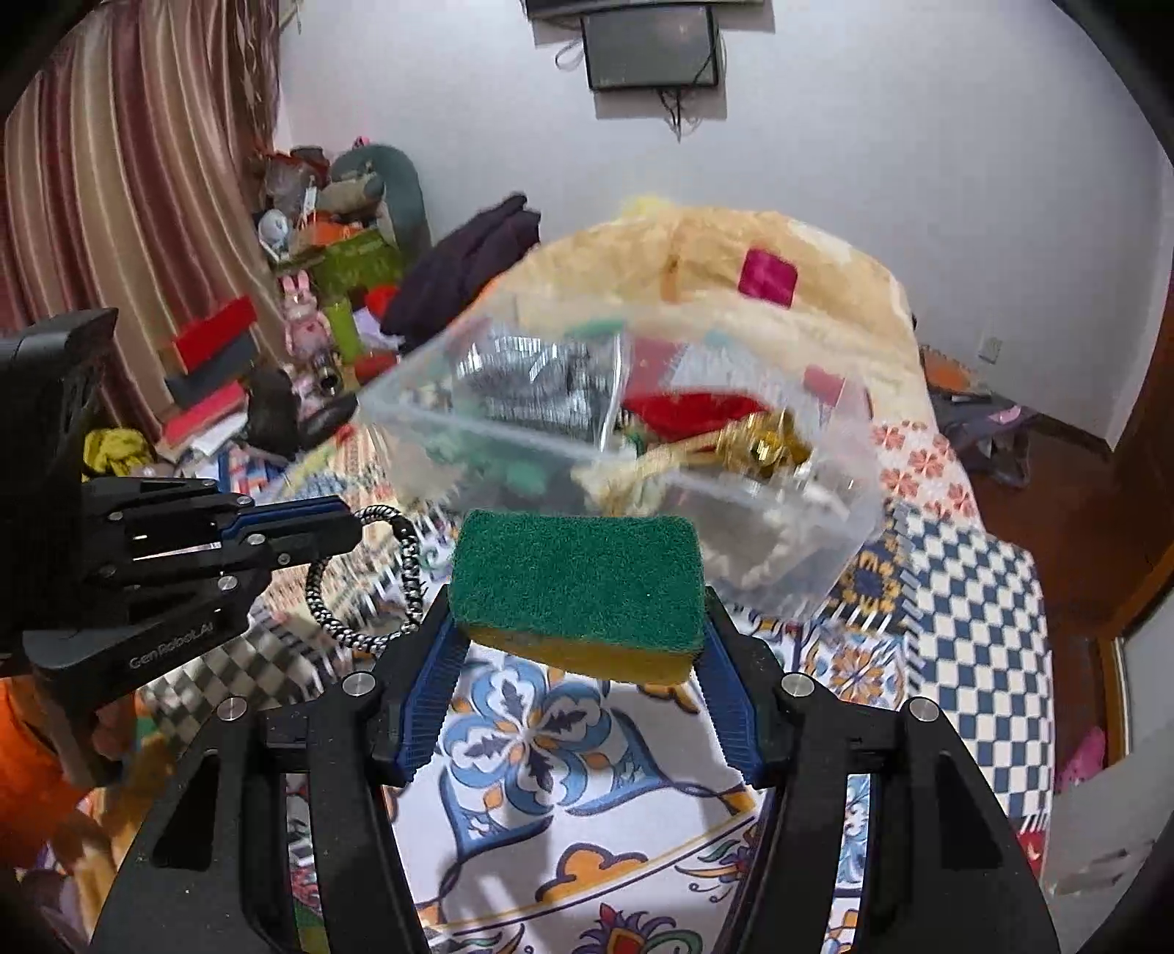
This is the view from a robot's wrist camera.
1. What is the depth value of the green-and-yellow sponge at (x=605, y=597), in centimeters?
Its depth is about 10.0 centimeters.
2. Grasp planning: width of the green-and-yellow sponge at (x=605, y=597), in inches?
Maybe 1.5 inches.
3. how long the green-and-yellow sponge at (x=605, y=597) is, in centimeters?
It's about 5.9 centimeters long.
